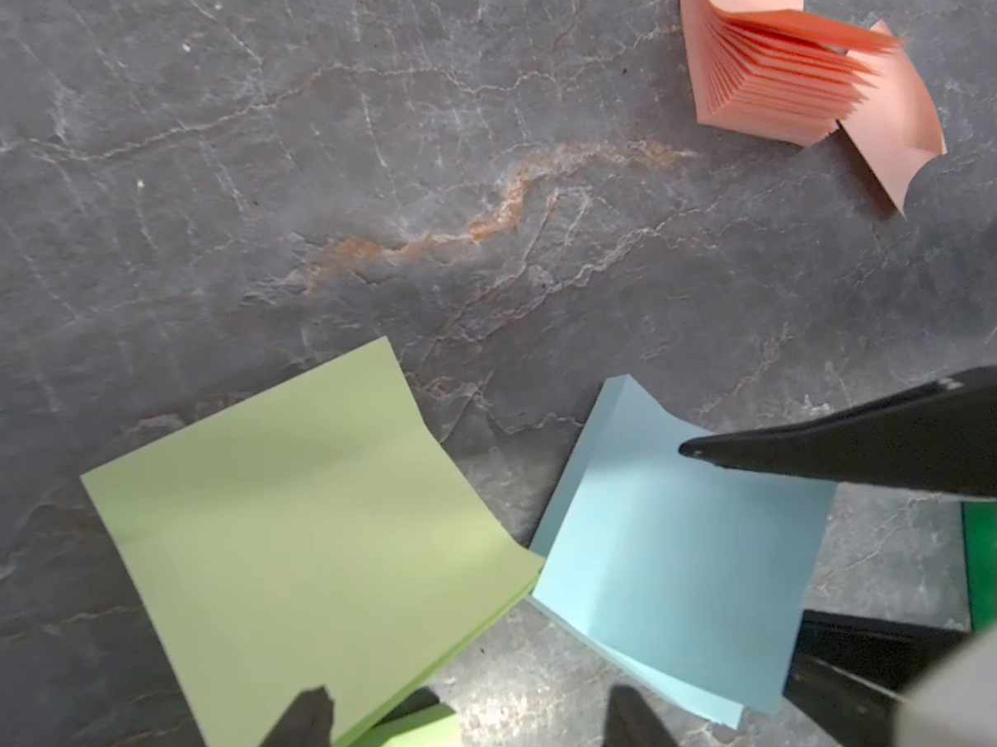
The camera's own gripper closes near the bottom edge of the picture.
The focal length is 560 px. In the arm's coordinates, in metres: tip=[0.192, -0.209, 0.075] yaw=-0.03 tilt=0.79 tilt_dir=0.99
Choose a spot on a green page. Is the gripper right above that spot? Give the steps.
Green page: at (319, 554)
Where the gripper would land: (399, 680)
Error right in the picture: about -0.014 m
Error up in the picture: about 0.024 m
Picture right, in the arm's axes = (cos(yaw), sin(yaw)) = (cos(-0.03), sin(-0.03)) = (1.000, -0.030)
Picture up, in the arm's axes = (-sin(yaw), cos(yaw)) = (0.030, 1.000)
Move = error right * picture right + error up * picture up = -0.014 * (1.000, -0.030) + 0.024 * (0.030, 1.000) = (-0.013, 0.024) m
Goal = tip + move = (0.192, -0.209) + (-0.013, 0.024) = (0.179, -0.185) m
Length of the move = sqrt((-0.013)^2 + 0.024^2) = 0.027 m
Lined up (within 0.02 m)? 0.027 >= 0.02, so no
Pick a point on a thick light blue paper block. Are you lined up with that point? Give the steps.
Thick light blue paper block: at (676, 544)
Where the gripper would land: (399, 680)
Error right in the picture: about 0.083 m
Error up in the picture: about 0.025 m
Picture right, in the arm's axes = (cos(yaw), sin(yaw)) = (cos(-0.03), sin(-0.03)) = (1.000, -0.030)
Picture up, in the arm's axes = (-sin(yaw), cos(yaw)) = (0.030, 1.000)
Move = error right * picture right + error up * picture up = 0.083 * (1.000, -0.030) + 0.025 * (0.030, 1.000) = (0.084, 0.023) m
Goal = tip + move = (0.192, -0.209) + (0.084, 0.023) = (0.276, -0.186) m
Length of the move = sqrt(0.084^2 + 0.023^2) = 0.087 m
Lined up (within 0.02 m)? 0.087 >= 0.02, so no
